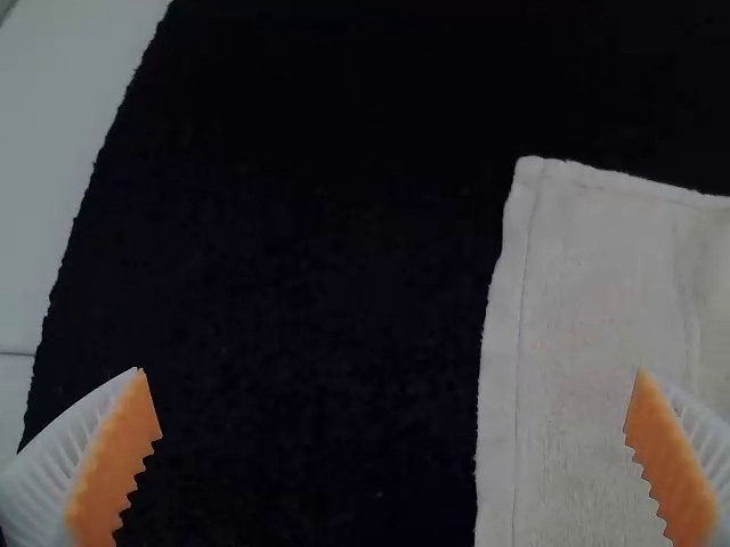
Prompt: how far away is the point at <585, 319> from the camera in this shot
(1) 62.7 centimeters
(2) 23.9 centimeters
(3) 14.7 centimeters
(4) 38.7 centimeters
Response: (2)

Prompt: What depth would a depth sensor at the camera report for the point at <132, 264>?
(1) 48.8 centimeters
(2) 92.9 centimeters
(3) 25.7 centimeters
(4) 13.5 centimeters
Response: (3)

Prompt: What's the z-distance of the point at <246, 394> from the camera?
(1) 22.7 centimeters
(2) 11.4 centimeters
(3) 45.1 centimeters
(4) 89.7 centimeters
Response: (1)

